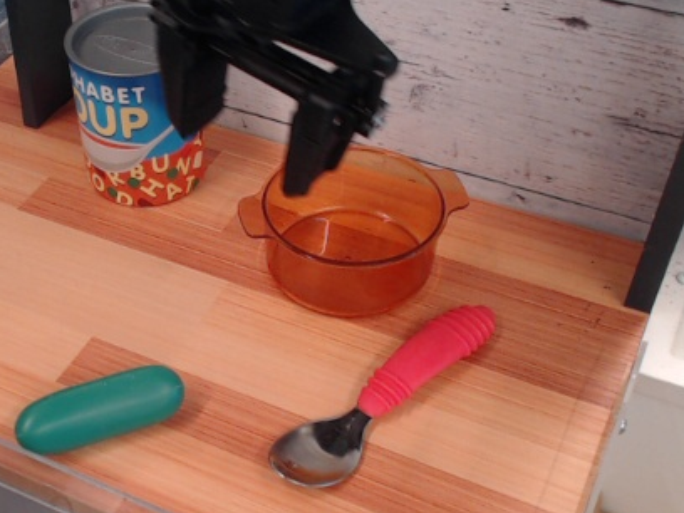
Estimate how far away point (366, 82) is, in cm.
34.4
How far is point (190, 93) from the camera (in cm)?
39.3
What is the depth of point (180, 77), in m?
0.38
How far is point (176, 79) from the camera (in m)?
0.39
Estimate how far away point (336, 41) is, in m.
0.34
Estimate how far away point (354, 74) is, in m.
0.35
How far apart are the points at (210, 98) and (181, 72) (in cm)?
2.8
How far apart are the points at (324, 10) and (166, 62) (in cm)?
6.5
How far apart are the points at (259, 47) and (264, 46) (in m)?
0.002
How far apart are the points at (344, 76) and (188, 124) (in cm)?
7.9
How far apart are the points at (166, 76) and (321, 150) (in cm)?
7.1
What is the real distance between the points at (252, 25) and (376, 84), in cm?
4.7
